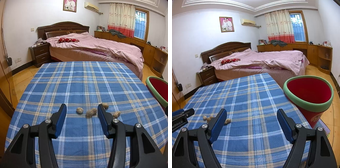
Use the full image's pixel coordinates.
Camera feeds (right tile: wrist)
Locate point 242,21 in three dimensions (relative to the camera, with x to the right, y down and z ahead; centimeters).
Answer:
(-50.2, -257.6, 247.7)

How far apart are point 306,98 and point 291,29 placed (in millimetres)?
3412

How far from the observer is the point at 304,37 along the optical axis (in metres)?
2.50

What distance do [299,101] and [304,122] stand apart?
0.246 ft

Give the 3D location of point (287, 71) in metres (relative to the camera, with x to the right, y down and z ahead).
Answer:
(0.350, -0.137, 0.827)

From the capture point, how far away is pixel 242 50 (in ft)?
9.06

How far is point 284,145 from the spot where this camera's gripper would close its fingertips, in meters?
0.12

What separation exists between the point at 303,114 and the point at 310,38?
3.50 metres

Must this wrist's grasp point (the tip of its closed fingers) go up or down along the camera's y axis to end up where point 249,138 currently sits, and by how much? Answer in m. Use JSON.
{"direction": "down", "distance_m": 0.093}

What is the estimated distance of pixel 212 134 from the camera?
5.9 cm

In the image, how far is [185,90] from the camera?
1.49 metres

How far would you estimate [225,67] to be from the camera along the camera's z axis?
5.147 feet

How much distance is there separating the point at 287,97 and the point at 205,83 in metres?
1.94

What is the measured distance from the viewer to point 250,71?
113.6cm

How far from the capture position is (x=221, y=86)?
0.49 meters

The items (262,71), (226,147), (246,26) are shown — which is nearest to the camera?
(226,147)

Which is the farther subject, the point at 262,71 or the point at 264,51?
the point at 264,51

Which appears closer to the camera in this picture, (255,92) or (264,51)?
(255,92)

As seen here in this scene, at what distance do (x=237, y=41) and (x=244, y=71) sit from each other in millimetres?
2064

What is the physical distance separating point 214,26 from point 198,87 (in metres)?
1.95

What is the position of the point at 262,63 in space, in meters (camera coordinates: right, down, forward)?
(0.093, -0.270, 1.043)

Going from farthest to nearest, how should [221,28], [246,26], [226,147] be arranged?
1. [246,26]
2. [221,28]
3. [226,147]

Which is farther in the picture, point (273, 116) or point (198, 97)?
point (198, 97)

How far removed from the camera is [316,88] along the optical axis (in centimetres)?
34.4

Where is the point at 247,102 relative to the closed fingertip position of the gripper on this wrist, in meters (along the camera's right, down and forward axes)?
(-0.029, 0.027, 0.180)

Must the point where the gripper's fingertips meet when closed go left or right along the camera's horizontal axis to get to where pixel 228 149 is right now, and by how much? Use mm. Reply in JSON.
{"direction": "left", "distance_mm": 63}

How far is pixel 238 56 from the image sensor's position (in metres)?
2.23
